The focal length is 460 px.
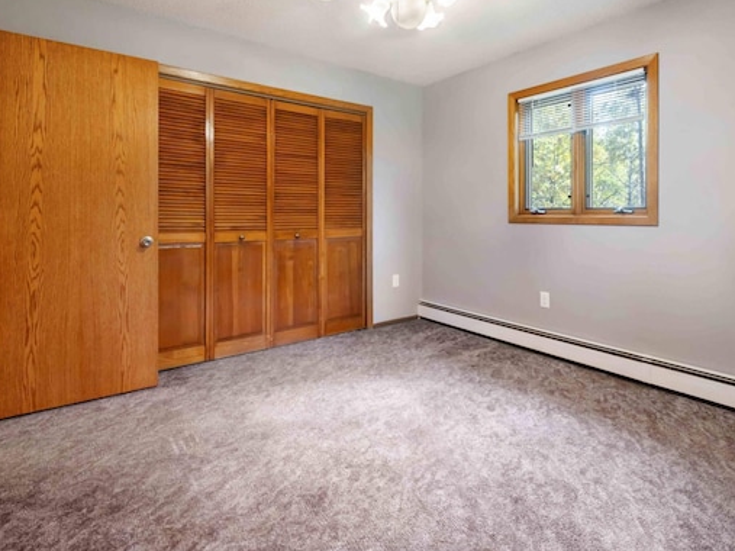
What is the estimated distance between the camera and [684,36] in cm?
253

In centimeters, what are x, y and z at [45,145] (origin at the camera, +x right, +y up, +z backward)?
(-168, 68, -253)

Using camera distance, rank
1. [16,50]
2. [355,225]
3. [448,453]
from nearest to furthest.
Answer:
[448,453] → [16,50] → [355,225]

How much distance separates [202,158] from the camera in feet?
10.9

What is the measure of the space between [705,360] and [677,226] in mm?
795

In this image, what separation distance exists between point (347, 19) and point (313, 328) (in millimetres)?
2385

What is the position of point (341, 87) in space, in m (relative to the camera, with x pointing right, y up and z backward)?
(-0.22, 1.63, -3.98)

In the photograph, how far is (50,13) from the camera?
9.16 ft

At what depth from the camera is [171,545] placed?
1513 mm

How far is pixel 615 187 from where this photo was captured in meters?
3.03

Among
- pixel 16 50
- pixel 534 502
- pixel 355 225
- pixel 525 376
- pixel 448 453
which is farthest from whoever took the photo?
pixel 355 225

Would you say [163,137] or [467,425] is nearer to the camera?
[467,425]

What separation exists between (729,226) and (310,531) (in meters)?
2.59

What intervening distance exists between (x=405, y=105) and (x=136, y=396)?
3.36m

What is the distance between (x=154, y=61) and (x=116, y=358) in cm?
178

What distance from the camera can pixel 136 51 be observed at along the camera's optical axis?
10.0 feet

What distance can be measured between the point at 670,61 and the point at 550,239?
1355 mm

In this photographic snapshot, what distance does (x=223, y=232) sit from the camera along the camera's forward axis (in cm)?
346

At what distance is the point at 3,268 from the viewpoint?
2462mm

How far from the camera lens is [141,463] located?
2.03 metres

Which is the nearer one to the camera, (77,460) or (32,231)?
(77,460)

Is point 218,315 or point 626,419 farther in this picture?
point 218,315

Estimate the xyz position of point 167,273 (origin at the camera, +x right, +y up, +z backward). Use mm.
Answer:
(-1357, 16, -3240)
